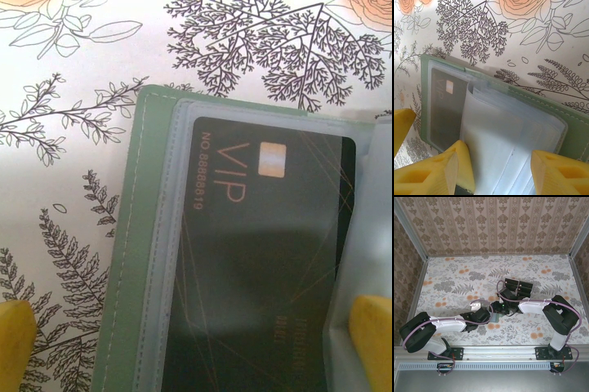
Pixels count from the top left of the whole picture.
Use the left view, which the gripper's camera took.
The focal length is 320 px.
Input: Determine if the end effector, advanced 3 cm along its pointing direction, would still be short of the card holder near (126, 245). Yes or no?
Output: no
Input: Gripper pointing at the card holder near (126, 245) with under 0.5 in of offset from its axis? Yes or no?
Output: no
